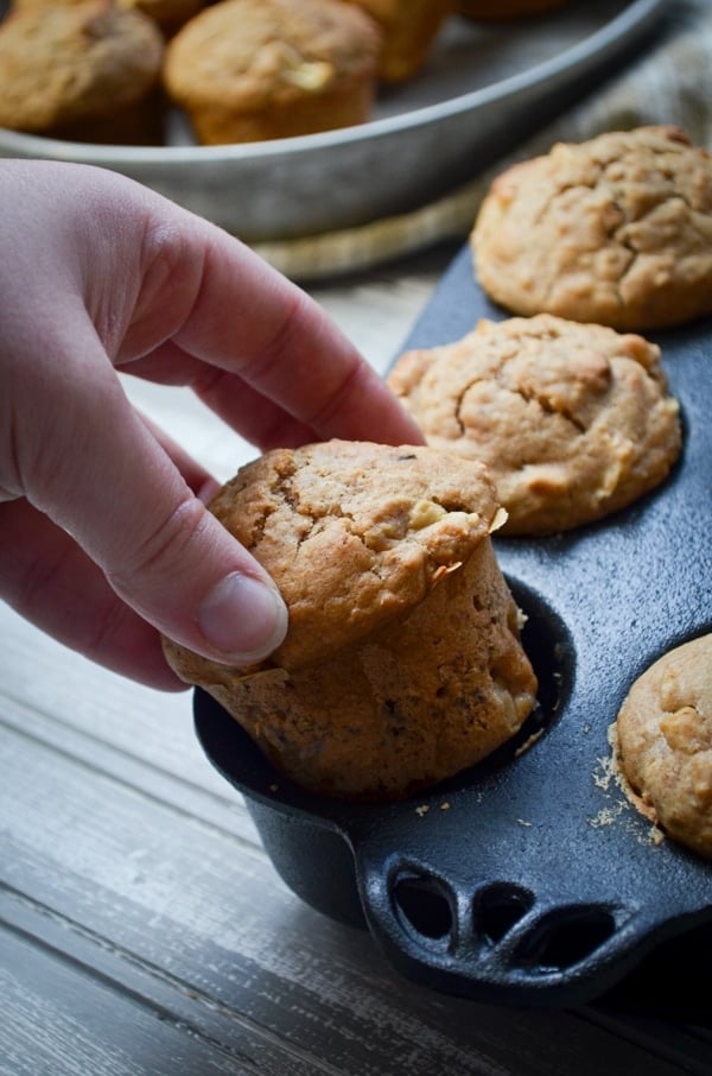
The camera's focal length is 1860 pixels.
[INFO] estimated width of the muffin at column 374, row 619 (mm): 68
[INFO] the muffin at column 374, row 619 camera depth (mm): 339
